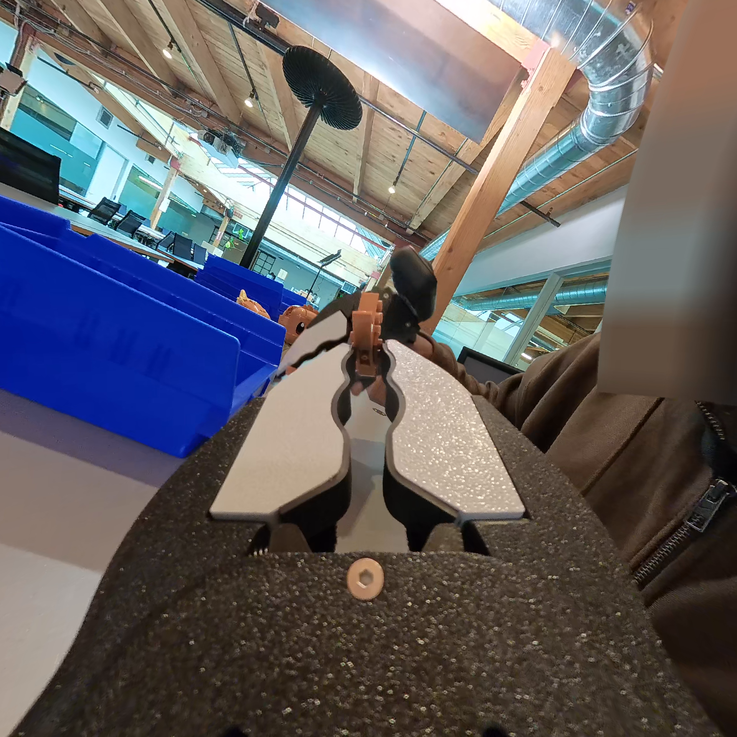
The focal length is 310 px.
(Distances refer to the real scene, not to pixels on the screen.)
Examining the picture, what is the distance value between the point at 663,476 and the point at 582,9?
2.111m

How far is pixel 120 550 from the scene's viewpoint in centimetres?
5.8

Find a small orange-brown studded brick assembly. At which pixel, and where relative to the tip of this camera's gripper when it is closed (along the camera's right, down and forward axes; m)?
(366, 318), offset (0.000, -0.011, -0.018)

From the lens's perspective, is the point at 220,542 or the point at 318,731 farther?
the point at 220,542

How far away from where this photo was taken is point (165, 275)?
37.9 centimetres

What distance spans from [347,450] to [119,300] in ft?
0.645

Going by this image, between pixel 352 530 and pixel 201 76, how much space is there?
21.901ft

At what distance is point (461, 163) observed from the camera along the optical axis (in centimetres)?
322.9

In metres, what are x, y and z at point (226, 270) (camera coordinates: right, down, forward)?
(-0.446, -0.310, 0.973)

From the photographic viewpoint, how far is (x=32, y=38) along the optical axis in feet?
15.278

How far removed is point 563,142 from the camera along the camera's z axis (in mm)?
2003

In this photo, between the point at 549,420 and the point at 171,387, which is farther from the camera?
the point at 549,420

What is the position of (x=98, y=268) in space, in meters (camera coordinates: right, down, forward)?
(-0.326, -0.121, 0.374)

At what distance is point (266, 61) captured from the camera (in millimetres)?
3442

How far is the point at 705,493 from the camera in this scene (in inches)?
8.22

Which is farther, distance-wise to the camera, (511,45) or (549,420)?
(511,45)

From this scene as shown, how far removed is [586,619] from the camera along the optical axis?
0.149ft

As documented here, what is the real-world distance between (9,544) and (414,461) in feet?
0.579
